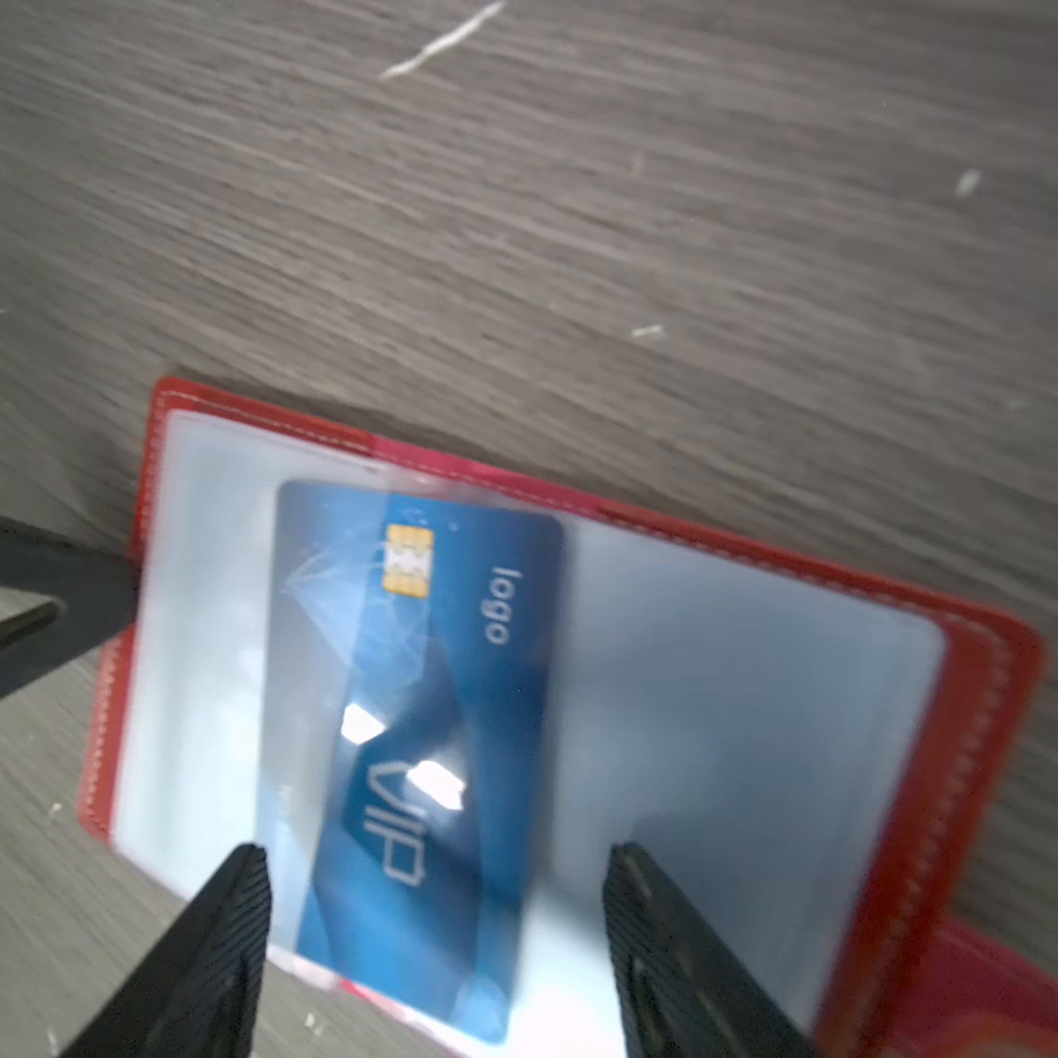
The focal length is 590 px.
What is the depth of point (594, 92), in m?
0.092
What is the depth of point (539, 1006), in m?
0.100
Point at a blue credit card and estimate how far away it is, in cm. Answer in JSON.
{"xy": [419, 585], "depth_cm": 10.1}
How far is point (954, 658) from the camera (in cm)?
8.0
